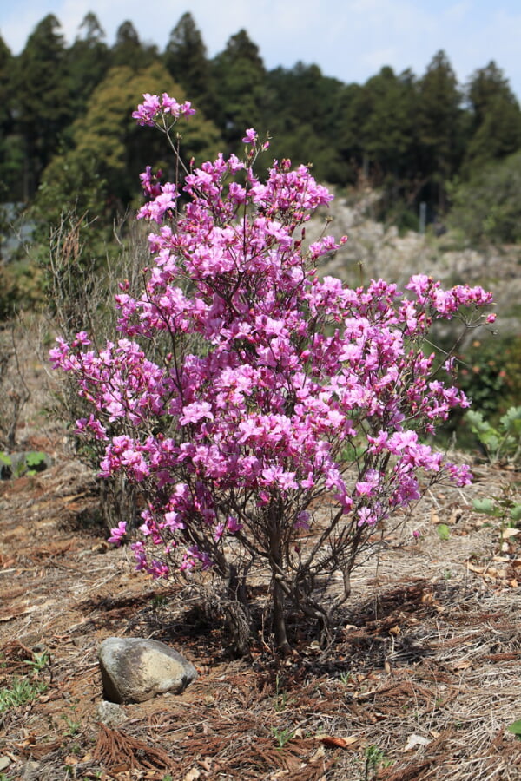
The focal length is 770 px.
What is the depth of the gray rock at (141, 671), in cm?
296.9
